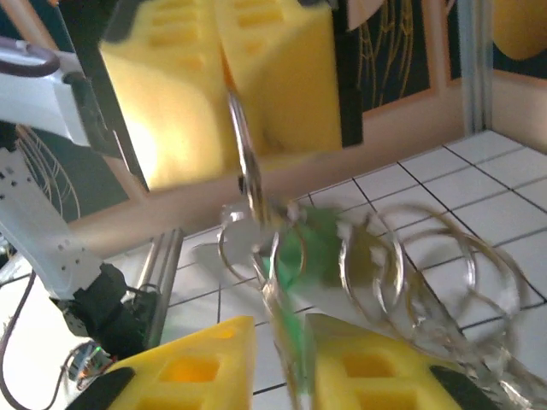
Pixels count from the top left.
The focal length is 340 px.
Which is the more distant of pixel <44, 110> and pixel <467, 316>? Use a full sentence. Of pixel <44, 110> and pixel <467, 316>, the more distant from the viewpoint is pixel <467, 316>.
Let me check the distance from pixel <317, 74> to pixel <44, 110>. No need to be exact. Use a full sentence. Pixel <317, 74> and pixel <44, 110> sit about 25 centimetres from each other.
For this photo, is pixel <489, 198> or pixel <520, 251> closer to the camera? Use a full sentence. Weighing pixel <489, 198> against pixel <520, 251> for camera distance, the nearer is pixel <520, 251>.
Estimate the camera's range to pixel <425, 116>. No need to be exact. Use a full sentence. The distance from the camera to pixel <425, 116> is 74 centimetres.
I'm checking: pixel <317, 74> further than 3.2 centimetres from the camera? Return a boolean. true
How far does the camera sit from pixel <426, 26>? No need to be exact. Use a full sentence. Pixel <426, 26> sits 65 centimetres from the camera.
